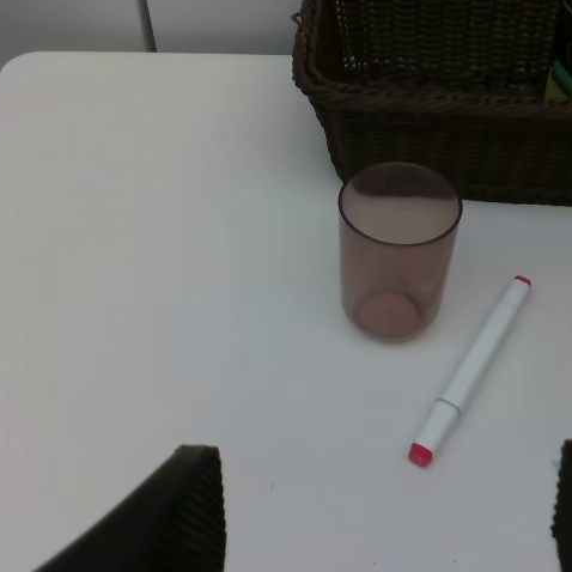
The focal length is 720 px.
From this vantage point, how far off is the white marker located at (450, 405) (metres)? 0.436
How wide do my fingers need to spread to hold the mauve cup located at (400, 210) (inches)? 2.6
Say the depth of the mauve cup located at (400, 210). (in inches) 17.1
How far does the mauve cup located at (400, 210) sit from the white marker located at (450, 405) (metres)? 0.121
